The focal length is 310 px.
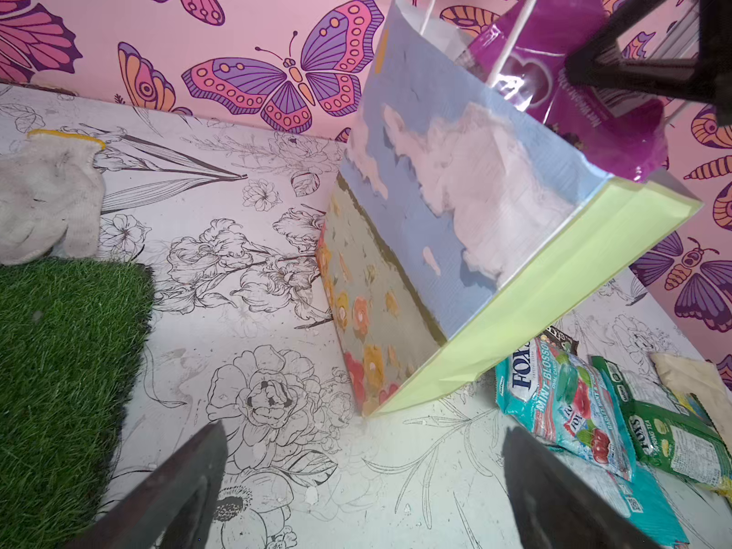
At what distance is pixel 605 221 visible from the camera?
0.461 feet

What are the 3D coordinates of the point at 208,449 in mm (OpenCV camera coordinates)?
(-44, 45, 86)

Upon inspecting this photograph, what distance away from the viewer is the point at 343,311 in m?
0.339

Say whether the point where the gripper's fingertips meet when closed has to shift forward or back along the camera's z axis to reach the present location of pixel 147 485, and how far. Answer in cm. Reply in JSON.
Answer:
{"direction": "back", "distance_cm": 2.6}

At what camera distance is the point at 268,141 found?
52.6cm

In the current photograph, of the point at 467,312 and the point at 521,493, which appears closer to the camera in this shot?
the point at 521,493

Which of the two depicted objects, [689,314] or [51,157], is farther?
[689,314]

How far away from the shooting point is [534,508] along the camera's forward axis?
8.1 centimetres

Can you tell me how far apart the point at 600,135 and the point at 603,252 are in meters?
0.065

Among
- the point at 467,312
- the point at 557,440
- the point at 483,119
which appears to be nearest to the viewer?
the point at 483,119

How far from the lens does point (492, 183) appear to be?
0.151 m

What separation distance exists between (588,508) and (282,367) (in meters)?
0.290

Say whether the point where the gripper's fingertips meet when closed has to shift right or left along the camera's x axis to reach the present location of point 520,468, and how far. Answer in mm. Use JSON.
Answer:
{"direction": "right", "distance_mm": 43}

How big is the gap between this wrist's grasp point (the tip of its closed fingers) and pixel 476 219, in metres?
0.116

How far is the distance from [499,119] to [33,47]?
2.090ft

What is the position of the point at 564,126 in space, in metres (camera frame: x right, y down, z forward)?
(0.123, -0.086, 0.189)

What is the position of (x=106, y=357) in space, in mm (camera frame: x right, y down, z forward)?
(-221, 66, 263)

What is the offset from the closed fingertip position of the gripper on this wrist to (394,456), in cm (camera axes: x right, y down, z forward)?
(2.7, 11.7, 20.6)

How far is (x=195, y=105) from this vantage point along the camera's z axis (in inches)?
20.57

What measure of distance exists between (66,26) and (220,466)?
61.1cm

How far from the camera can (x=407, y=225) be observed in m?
0.214

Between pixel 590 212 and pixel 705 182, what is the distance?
0.742m

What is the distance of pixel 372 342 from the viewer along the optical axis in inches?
11.02

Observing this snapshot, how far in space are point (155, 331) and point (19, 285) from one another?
11.7cm

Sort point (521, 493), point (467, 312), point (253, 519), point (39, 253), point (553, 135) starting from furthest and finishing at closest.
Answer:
point (39, 253), point (253, 519), point (467, 312), point (553, 135), point (521, 493)

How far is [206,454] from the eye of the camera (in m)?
0.085

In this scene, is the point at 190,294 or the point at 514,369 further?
the point at 514,369
